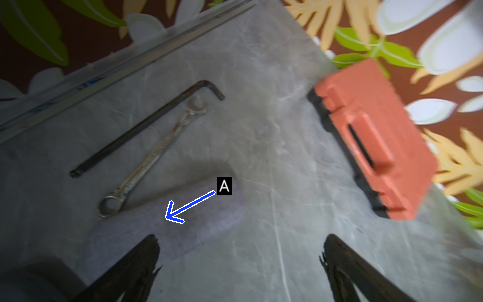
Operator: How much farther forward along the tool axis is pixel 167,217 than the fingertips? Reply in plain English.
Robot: Looking down the gripper's axis, the fingertips are behind pixel 167,217 by 0.059 m.
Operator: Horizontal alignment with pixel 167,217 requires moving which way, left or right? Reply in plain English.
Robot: Relative to the gripper, pixel 167,217 is on the left.
